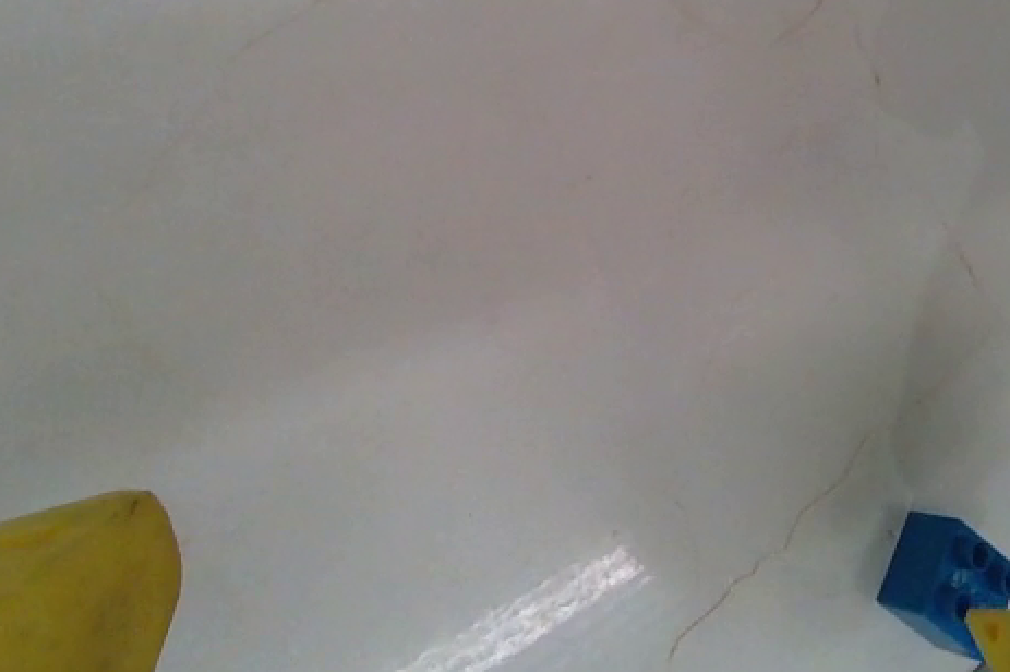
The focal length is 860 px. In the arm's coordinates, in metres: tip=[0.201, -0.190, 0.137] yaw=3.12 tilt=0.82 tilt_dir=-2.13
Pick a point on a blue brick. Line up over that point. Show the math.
Blue brick: pixel (947, 574)
Where the gripper would land: (347, 474)
Gap right in the picture ~ 0.177 m
Gap up in the picture ~ -0.034 m
Picture right, in the arm's axes = (cos(yaw), sin(yaw)) = (cos(3.12), sin(3.12)) = (-1.000, 0.022)
Picture up, in the arm's axes = (-sin(yaw), cos(yaw)) = (-0.022, -1.000)
Move = gap right * picture right + gap up * picture up = 0.177 * (-1.000, 0.022) + (-0.034) * (-0.022, -1.000) = (-0.176, 0.038) m
Goal = tip + move = (0.201, -0.190) + (-0.176, 0.038) = (0.025, -0.152) m
Length of the move = sqrt((-0.176)**2 + 0.038**2) = 0.180 m
Lined up before the move (within 0.02 m)? 0.180 >= 0.02, so no
